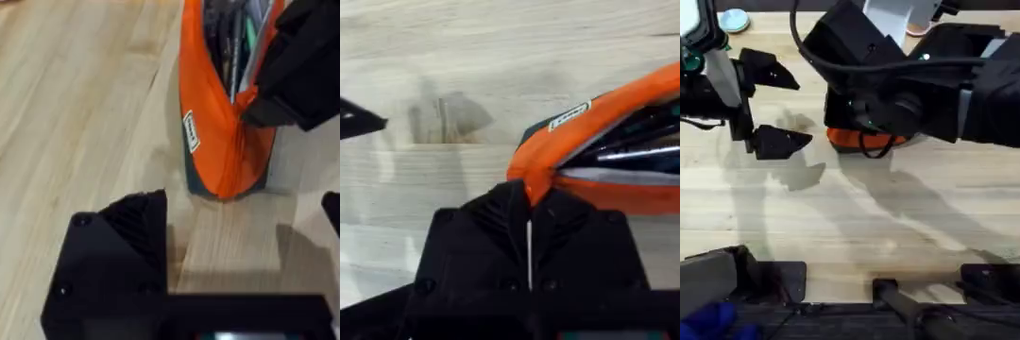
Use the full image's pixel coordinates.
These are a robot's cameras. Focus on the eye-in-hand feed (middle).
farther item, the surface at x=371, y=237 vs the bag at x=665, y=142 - the surface at x=371, y=237
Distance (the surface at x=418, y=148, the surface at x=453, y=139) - 4.3 cm
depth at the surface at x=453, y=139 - 34.8 cm
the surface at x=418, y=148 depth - 36.2 cm
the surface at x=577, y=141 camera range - 20.7 cm
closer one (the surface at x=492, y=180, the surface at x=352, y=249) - the surface at x=492, y=180
